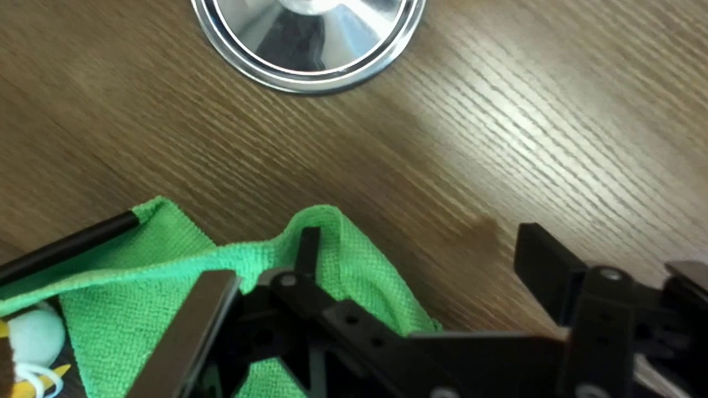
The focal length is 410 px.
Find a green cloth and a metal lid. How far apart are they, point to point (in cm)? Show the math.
Green cloth: at (121, 285), depth ≈ 17.8 cm
Metal lid: at (308, 46), depth ≈ 18.4 cm
Gap in the image plane ≈ 13.4 cm
Depth gap = 18.4 − 17.8 = 0.6 cm
Straight-line distance = √(gap in the image plane² + depth gap²) = √(13.4² + 0.6²) = 13.4 cm
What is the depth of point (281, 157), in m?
0.190
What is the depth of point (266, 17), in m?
0.183
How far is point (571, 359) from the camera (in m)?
0.079
